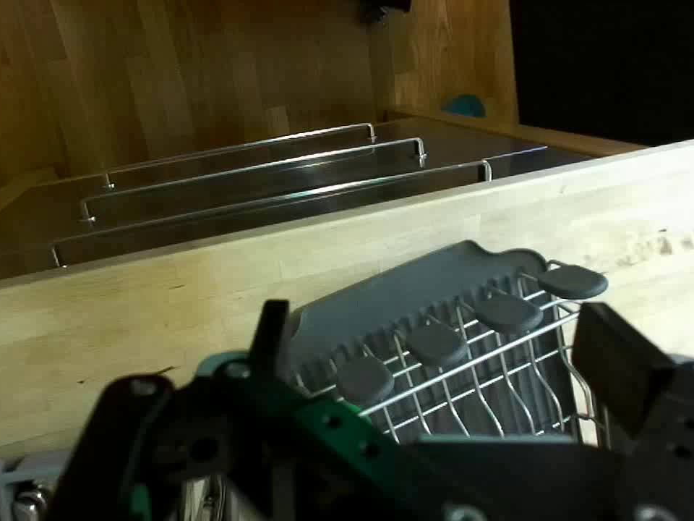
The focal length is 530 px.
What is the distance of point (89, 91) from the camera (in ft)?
3.910

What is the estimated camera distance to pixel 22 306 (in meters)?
0.412

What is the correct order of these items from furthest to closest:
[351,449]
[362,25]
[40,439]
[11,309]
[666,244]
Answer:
[362,25], [666,244], [40,439], [11,309], [351,449]

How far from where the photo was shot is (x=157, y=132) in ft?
4.124

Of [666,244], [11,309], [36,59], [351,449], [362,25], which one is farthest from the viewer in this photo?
[362,25]

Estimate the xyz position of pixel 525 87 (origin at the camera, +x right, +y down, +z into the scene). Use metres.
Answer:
(0.508, -0.493, 1.531)

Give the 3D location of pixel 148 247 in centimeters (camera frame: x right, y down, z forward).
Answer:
(-17.6, -1.1, 46.3)

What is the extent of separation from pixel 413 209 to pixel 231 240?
0.537ft

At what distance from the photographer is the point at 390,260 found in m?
0.491

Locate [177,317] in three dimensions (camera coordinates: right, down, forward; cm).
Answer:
(-14.6, 4.9, 45.1)

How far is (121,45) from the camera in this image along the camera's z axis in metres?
1.184

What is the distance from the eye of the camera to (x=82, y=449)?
0.089 metres

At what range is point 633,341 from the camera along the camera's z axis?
132 millimetres

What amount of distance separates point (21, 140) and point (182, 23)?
45.2 centimetres

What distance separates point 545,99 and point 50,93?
1.239m

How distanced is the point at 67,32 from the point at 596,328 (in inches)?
51.87

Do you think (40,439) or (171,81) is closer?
(40,439)

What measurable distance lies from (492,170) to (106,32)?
1012 mm

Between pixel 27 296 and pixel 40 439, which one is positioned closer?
pixel 27 296

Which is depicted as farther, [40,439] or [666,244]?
[666,244]

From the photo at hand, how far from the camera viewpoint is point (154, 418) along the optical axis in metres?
0.097

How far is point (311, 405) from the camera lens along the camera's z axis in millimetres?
95

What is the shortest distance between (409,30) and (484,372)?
1099mm
